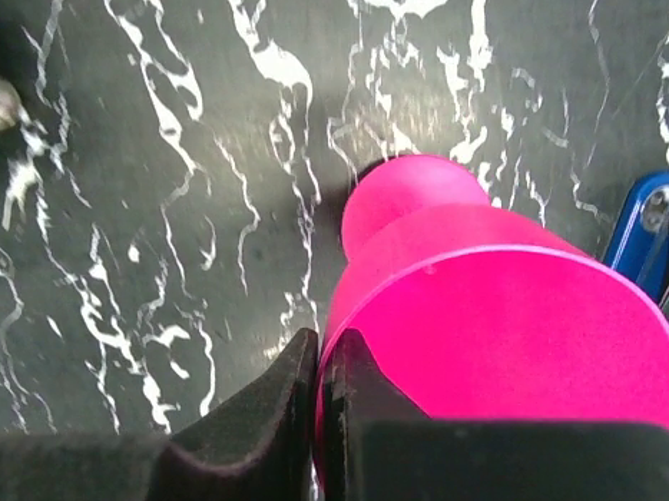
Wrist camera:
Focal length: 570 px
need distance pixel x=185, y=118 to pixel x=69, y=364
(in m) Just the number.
0.147
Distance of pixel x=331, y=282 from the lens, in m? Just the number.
0.304
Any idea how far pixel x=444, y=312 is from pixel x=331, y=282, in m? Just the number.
0.127
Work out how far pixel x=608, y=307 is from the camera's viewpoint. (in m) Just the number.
0.133
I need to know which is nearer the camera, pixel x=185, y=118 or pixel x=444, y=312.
pixel x=444, y=312
